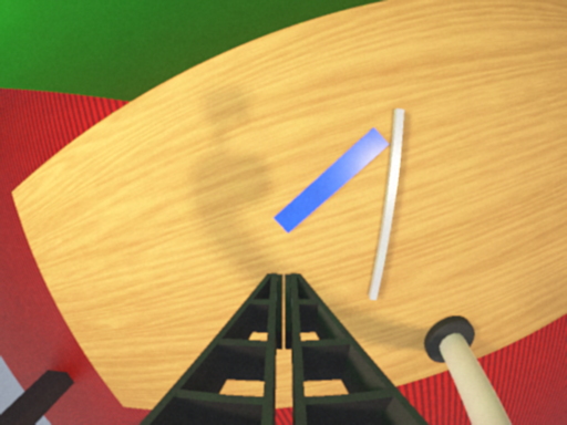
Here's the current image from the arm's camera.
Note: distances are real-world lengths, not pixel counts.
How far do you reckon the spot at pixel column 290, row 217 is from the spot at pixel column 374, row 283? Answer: 6.0in
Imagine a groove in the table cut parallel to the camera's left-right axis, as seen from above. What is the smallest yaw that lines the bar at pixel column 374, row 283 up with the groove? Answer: 86 deg
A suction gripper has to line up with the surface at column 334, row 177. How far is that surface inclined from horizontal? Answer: 0 deg
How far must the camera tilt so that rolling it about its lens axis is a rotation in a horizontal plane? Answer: 15 deg
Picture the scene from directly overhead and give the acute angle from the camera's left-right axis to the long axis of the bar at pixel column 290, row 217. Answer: 43 deg
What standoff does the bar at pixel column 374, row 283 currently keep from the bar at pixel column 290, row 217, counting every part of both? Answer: 0.2in
